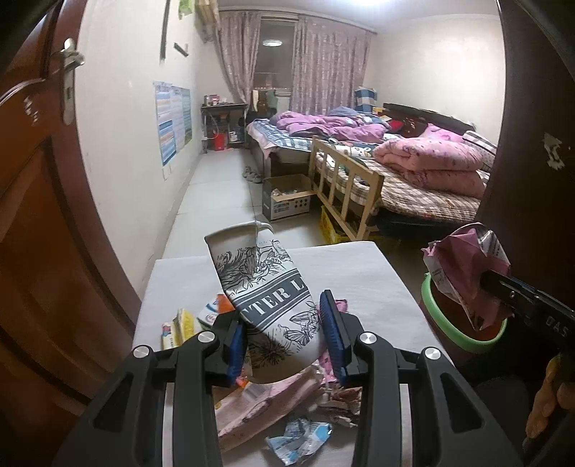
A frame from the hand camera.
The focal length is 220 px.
(1) What is the depth value of the bag near 463,272?
[1] 0.132 meters
[2] 0.207 meters
[3] 0.324 meters
[4] 0.084 meters
Solution: 1
(2) What is the depth value of the small white table near 366,272?
[1] 0.148 meters
[2] 0.085 meters
[3] 0.261 meters
[4] 0.458 meters
Solution: 4
(3) What is the depth value of the crushed white paper cup near 262,287?
[1] 0.051 meters
[2] 0.100 meters
Solution: 2
(4) What is the depth value of the cardboard box near 288,198?
[1] 1.321 meters
[2] 0.720 meters
Solution: 1
(5) What is the depth value of point 413,72?
[1] 5.718 meters
[2] 2.898 meters
[3] 2.064 meters
[4] 4.071 meters
Solution: 3
(6) What is the depth value of point 331,207?
[1] 0.539 meters
[2] 0.246 meters
[3] 1.181 meters
Solution: 3
(7) distance camera point 441,87
[1] 7.768 meters
[2] 3.655 meters
[3] 1.720 meters
[4] 0.809 meters
Solution: 3
